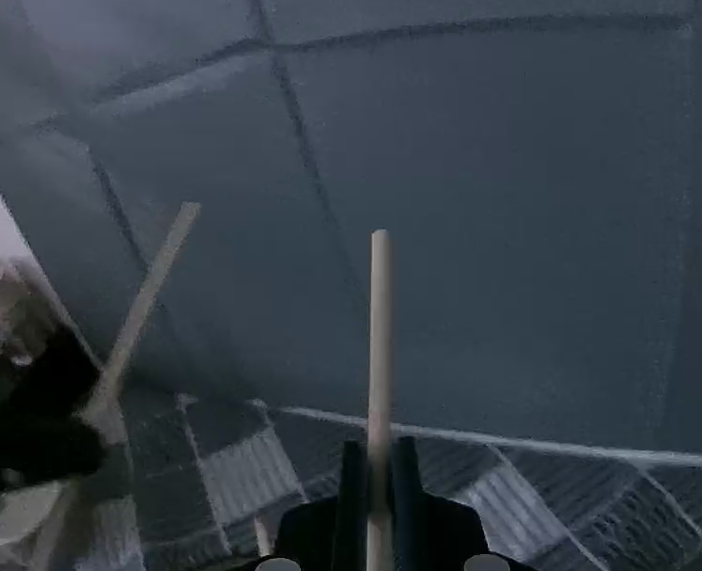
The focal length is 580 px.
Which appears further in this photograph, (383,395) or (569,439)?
(569,439)

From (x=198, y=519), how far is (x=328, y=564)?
410mm

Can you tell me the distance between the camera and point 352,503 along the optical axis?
0.10m

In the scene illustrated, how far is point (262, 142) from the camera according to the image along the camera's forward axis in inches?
13.29

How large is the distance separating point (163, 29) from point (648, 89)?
0.881 feet

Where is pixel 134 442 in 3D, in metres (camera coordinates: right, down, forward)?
(-0.217, 0.155, 0.535)

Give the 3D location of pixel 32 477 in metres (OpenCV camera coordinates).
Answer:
(-0.110, 0.064, 0.168)

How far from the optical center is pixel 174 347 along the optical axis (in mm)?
532

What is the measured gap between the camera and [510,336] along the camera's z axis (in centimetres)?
35.6

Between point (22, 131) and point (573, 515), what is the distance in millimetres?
534

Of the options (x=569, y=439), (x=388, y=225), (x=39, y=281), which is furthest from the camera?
(x=39, y=281)

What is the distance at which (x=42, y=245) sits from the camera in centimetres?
52.8

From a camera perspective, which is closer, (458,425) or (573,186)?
(573,186)

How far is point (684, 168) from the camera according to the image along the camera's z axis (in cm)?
24.1

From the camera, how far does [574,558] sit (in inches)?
13.33

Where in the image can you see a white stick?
(380, 349)

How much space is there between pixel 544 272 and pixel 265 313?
0.716ft

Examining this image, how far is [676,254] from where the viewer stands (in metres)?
0.27
